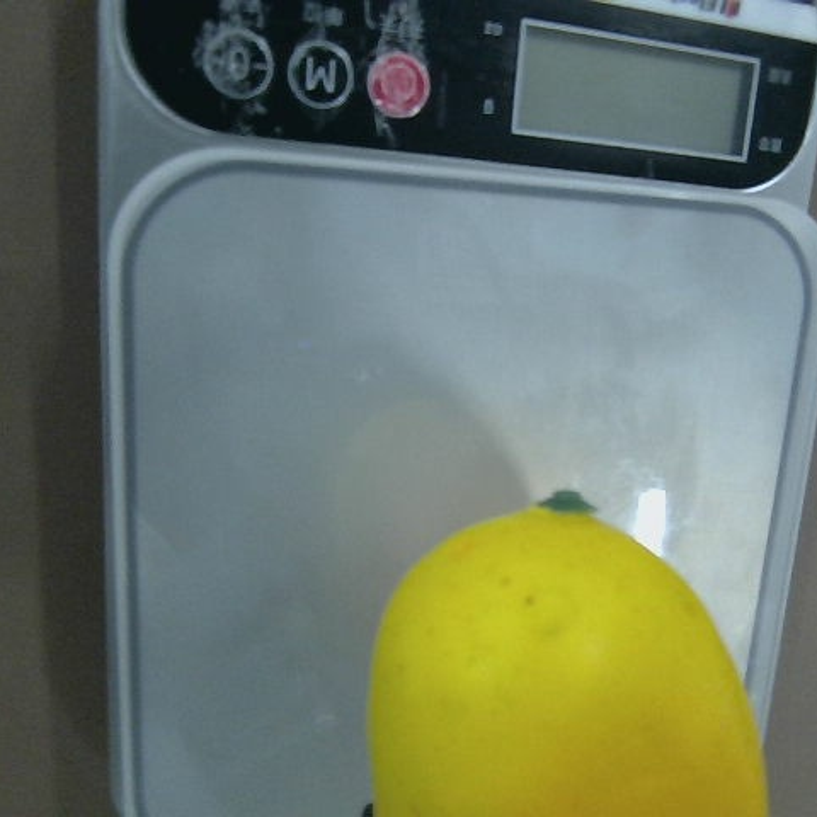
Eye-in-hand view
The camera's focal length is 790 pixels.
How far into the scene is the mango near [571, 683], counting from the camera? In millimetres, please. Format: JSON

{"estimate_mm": 119}

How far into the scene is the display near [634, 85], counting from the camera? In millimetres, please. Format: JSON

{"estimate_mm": 158}

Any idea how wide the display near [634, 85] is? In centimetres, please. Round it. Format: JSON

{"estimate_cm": 2}

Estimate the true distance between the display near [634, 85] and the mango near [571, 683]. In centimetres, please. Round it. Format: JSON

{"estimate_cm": 11}

